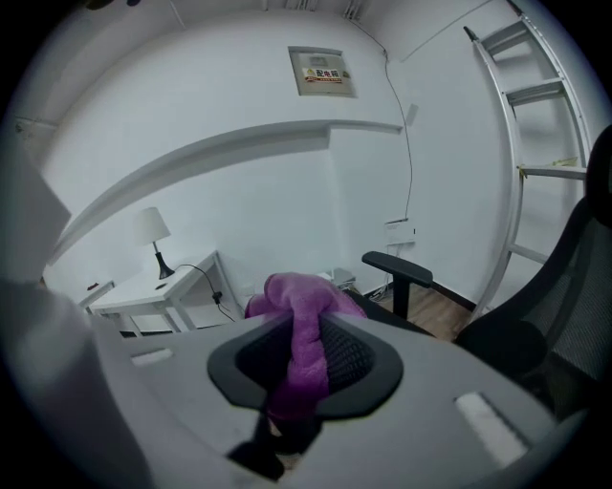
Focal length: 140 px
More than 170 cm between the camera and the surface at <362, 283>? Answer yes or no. No
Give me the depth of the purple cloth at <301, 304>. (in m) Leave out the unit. 0.100
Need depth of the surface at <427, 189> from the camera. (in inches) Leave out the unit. 34.7
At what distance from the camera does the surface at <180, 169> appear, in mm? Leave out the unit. 742
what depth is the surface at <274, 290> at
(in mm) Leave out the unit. 116
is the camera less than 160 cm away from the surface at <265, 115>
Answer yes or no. Yes
